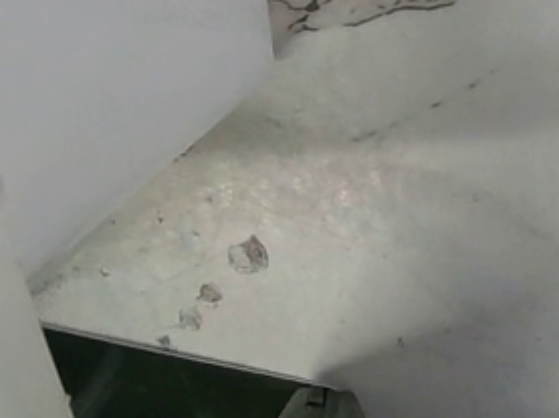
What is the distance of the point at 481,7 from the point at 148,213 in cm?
6.7

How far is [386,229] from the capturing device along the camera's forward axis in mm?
129

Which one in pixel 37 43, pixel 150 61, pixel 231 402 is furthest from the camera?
pixel 231 402

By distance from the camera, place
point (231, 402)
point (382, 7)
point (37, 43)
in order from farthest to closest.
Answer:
point (231, 402) > point (382, 7) > point (37, 43)

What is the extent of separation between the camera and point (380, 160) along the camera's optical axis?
0.124m

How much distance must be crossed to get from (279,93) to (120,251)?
46mm

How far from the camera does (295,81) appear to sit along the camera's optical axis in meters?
0.124

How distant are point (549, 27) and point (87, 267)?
9.4 centimetres

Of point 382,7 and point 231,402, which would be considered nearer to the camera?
point 382,7

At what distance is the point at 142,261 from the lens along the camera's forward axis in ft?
0.488

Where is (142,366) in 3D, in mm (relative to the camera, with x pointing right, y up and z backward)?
(-27, -32, -159)

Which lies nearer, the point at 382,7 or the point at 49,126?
the point at 49,126

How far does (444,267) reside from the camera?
128 mm

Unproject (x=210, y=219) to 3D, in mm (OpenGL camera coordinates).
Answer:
(-12, -2, -140)

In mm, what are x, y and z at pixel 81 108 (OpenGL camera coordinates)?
(-18, 9, -76)

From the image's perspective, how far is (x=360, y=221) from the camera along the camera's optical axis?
0.426 feet

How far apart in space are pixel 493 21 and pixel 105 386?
0.105 m

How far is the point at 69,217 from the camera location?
0.076 meters

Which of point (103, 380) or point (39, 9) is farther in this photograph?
point (103, 380)

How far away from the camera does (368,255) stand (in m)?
0.132

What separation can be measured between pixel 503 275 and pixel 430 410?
3.2 centimetres

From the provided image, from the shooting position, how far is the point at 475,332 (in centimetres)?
13.1
